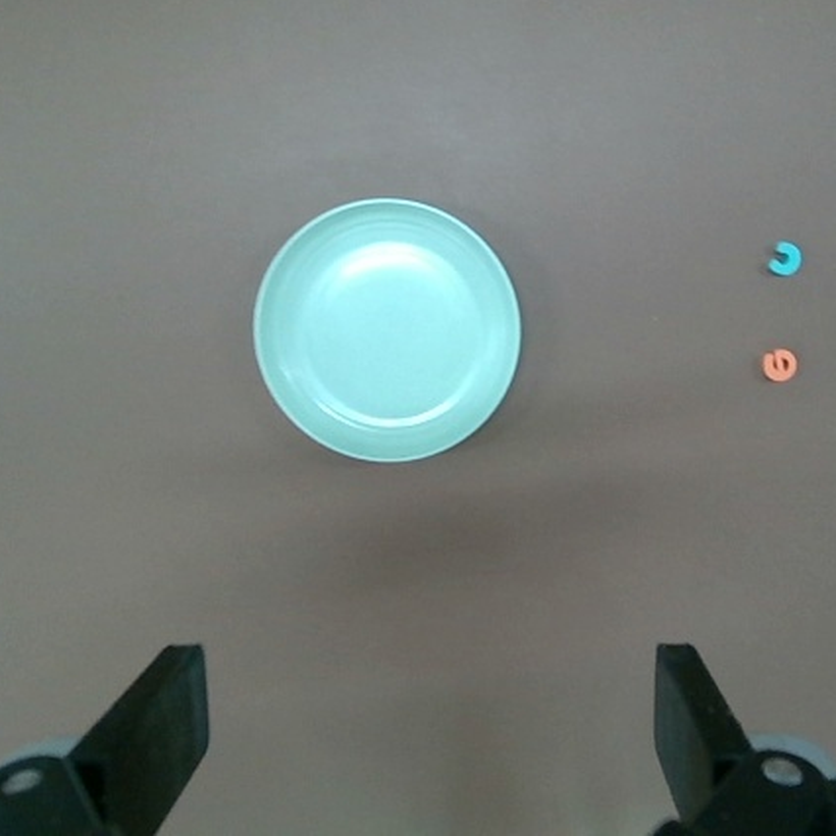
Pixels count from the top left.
Side of the green plate located at [385, 316] with respect to the end effector: left or right? Tell me briefly. Left, I think.
From the fingertips, how far forward (along the gripper axis) is the green plate located at [385, 316]? Tell me briefly. 430 mm ahead.
